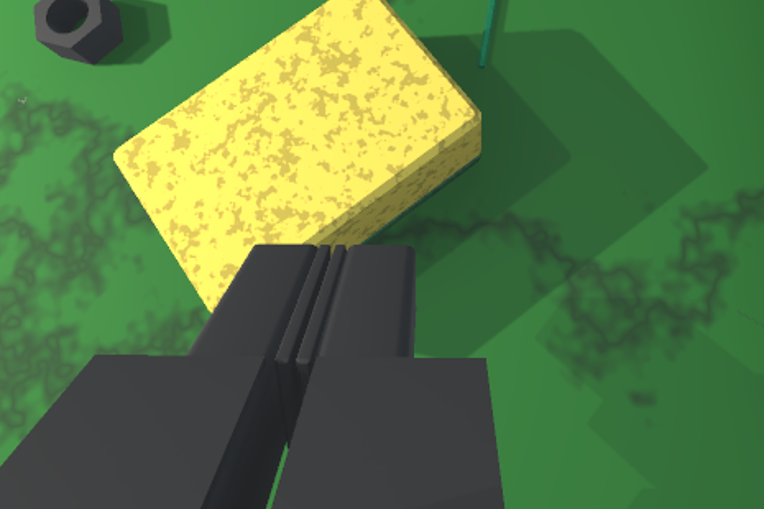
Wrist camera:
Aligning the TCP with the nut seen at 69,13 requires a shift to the left.
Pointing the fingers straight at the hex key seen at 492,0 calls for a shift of 2 inches to the right and 2 inches up.
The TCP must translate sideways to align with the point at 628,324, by 3 inches to the right.
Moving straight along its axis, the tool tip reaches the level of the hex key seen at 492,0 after 5 inches.
